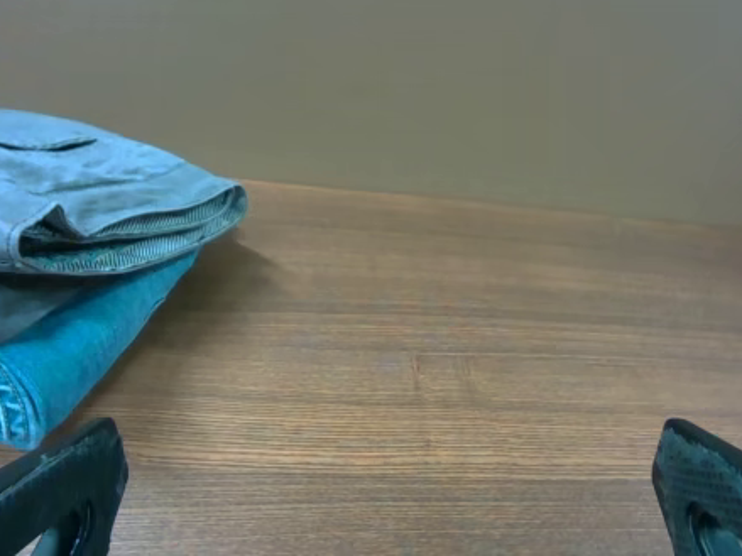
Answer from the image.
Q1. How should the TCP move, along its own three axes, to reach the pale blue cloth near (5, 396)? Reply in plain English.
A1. Using the gripper's own axes, the move from the fingertips to the pale blue cloth near (5, 396) is 182 mm left, 100 mm down and 128 mm forward.

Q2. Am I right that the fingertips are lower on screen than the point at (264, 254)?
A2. Yes.

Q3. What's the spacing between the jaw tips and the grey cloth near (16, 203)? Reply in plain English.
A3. The grey cloth near (16, 203) lies roughly 223 mm from the fingertips.

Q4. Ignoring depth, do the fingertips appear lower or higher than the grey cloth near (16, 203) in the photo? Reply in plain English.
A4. The fingertips are lower in the photo.

